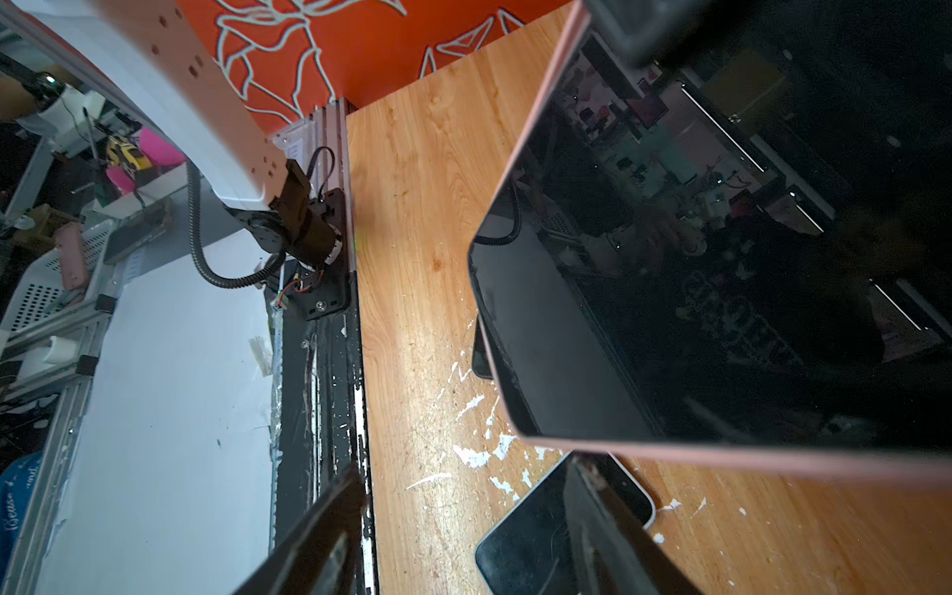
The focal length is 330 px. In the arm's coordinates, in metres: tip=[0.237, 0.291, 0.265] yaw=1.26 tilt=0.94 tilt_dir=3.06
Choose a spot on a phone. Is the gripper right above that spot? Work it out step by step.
Phone: at (523, 552)
Where the gripper would land: (543, 460)
Offset right in the picture ≈ -0.023 m
Offset up in the picture ≈ -0.066 m
Picture right, in the arm's axes = (cos(yaw), sin(yaw)) = (cos(1.26), sin(1.26)) = (0.306, 0.952)
Picture up, in the arm's axes = (-sin(yaw), cos(yaw)) = (-0.952, 0.306)
Move = offset right * picture right + offset up * picture up = -0.023 * (0.306, 0.952) + (-0.066) * (-0.952, 0.306) = (0.056, -0.042) m
New position = tip + move = (0.237, 0.291) + (0.056, -0.042) = (0.293, 0.249) m
Distance to move = sqrt(0.056^2 + (-0.042)^2) = 0.070 m
Lined up (within 0.02 m)? 0.070 >= 0.02, so no
